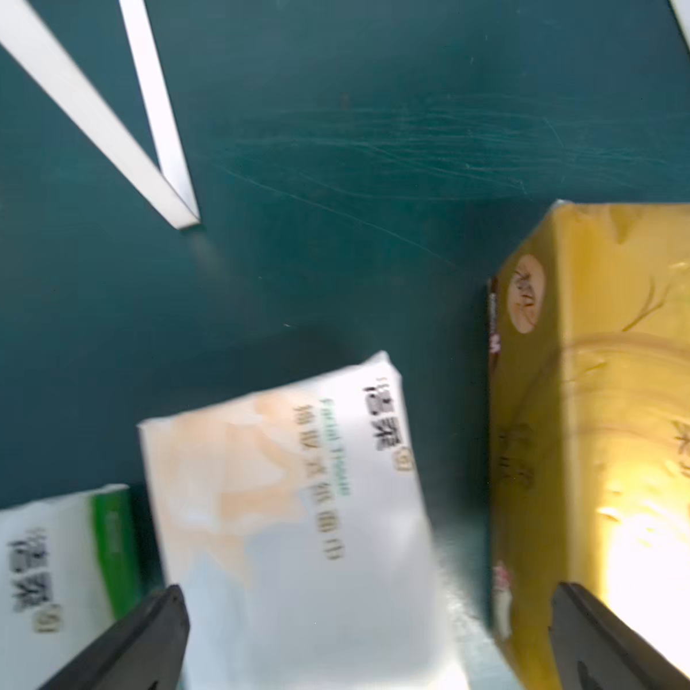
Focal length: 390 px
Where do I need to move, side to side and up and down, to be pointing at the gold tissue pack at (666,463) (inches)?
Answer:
Right by 3.4 inches and up by 0.6 inches.
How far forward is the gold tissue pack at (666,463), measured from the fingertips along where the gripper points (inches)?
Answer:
Approximately 0.9 inches.
